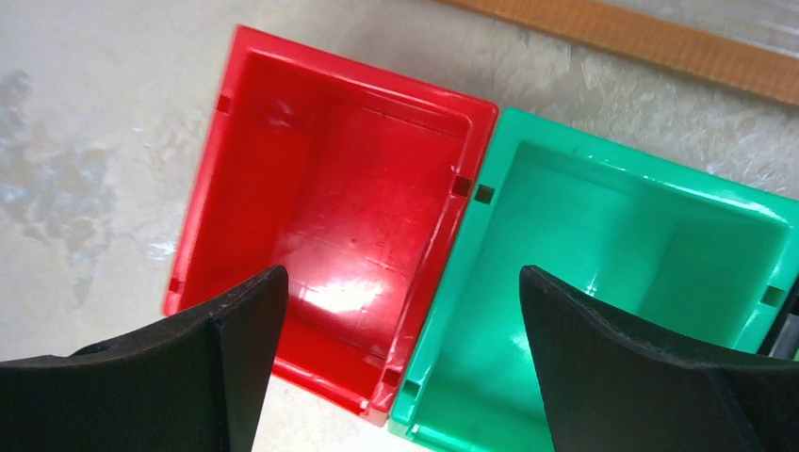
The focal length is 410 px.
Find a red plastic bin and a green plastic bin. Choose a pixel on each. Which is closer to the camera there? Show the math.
Red plastic bin: pixel (342, 159), depth ≈ 25.3 cm
Green plastic bin: pixel (673, 240), depth ≈ 21.9 cm
Comparison: 21.9 < 25.3
Closer to the camera: green plastic bin
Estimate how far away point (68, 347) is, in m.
0.308
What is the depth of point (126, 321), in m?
0.296
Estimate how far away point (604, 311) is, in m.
0.099
